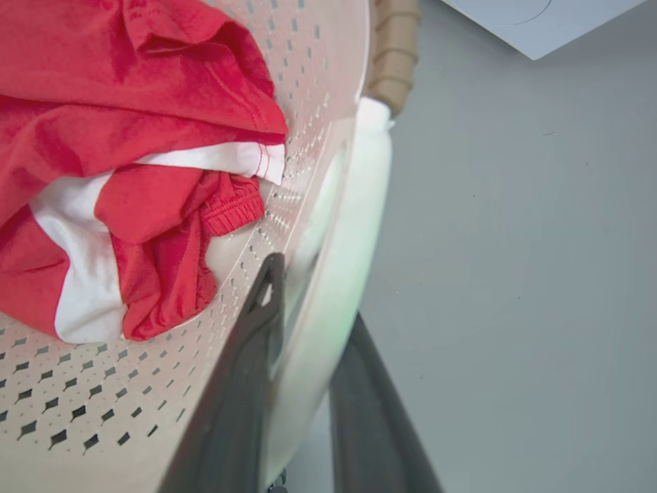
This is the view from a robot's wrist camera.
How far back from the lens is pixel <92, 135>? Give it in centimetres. 16.0 cm
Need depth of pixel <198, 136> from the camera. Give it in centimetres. 18.1 cm
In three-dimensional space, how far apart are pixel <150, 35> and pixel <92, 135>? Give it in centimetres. 6.0 cm
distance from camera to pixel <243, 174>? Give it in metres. 0.197 m
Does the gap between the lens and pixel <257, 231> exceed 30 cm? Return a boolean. false
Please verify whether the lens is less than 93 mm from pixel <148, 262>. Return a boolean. false
